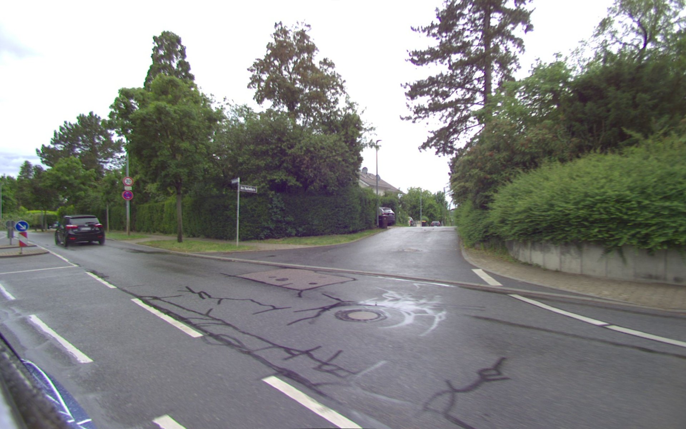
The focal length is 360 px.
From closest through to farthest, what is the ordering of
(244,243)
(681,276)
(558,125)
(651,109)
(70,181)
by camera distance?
(681,276), (651,109), (558,125), (244,243), (70,181)

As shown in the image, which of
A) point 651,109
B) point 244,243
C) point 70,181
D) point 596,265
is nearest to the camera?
point 596,265

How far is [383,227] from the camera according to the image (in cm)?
2544

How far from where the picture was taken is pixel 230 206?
1886 centimetres

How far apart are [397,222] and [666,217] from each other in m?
25.6

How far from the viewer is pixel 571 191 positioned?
28.2 feet

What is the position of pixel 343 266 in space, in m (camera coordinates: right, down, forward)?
(0.16, 1.50, 10.30)

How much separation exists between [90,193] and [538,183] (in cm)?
3691

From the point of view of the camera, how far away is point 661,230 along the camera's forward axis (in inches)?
279

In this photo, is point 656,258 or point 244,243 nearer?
point 656,258

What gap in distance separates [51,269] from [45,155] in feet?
123

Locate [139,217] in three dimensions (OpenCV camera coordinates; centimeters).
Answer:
(-1588, 31, 2864)

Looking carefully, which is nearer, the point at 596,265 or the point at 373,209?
the point at 596,265

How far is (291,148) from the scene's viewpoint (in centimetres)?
1972

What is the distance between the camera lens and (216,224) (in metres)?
19.8

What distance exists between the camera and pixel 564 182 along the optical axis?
895 centimetres

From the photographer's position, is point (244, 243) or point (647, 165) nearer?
point (647, 165)

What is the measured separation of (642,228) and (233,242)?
52.4 feet

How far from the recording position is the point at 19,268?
35.5 ft

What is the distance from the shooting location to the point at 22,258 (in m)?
13.9

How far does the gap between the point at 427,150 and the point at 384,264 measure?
14187 millimetres

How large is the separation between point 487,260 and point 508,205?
5.75 ft

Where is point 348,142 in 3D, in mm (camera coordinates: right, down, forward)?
(668, -4207, 21852)
